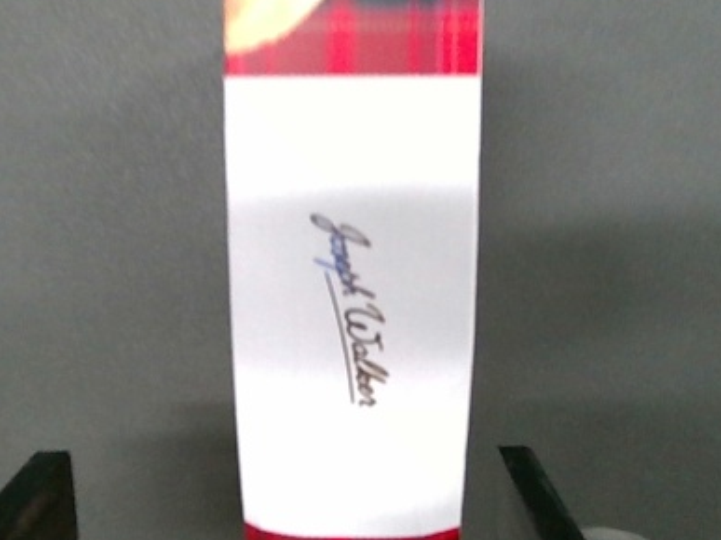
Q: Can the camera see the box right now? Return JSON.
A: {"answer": true}
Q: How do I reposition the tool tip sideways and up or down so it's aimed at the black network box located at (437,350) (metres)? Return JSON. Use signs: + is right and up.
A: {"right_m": null, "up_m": null}
